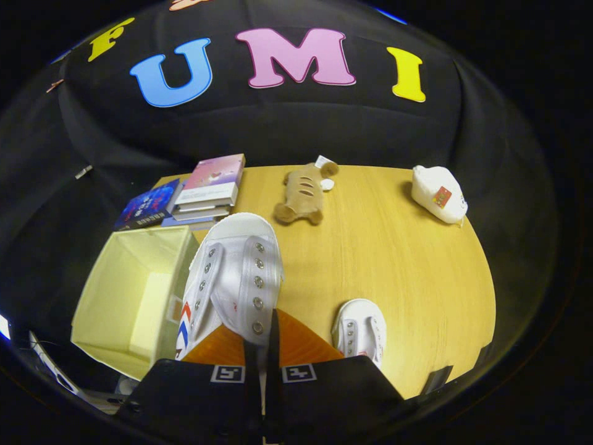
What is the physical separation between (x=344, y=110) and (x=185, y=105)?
563 millimetres

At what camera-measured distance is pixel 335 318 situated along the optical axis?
316mm

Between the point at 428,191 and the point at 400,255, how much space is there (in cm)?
20.7

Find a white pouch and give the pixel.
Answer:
(438, 193)

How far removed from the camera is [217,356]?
7.0 cm

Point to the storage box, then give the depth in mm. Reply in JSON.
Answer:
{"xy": [134, 296], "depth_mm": 306}

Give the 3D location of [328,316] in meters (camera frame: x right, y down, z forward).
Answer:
(0.063, 0.188, 0.321)

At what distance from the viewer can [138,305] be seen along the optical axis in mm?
311

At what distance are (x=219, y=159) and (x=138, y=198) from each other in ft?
1.133

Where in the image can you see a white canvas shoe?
(236, 272)

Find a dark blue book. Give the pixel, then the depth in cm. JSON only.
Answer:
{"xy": [148, 207], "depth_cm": 50.3}

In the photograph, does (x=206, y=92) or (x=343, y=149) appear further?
(x=343, y=149)

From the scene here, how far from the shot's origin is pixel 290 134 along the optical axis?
667mm

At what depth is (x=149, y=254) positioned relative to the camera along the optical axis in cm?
32.6

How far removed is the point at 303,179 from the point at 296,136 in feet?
0.900

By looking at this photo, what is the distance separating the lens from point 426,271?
0.367 m

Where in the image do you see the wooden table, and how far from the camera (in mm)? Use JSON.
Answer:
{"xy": [406, 272], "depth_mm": 373}

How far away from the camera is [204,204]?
0.452 m

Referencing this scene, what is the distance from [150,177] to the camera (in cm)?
79.2

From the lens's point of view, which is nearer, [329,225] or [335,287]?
[335,287]

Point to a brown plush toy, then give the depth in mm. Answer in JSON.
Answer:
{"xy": [302, 194], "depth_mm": 473}

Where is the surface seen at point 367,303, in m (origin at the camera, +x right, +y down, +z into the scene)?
(0.121, 0.147, 0.291)

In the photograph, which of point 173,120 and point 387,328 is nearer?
point 387,328
